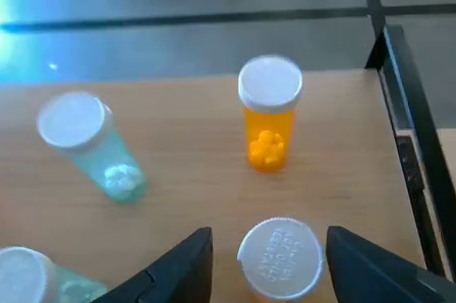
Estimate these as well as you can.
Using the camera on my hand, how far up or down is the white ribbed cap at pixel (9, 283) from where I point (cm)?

down: 1.1 cm

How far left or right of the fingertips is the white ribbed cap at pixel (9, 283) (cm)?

left: 8.5 cm

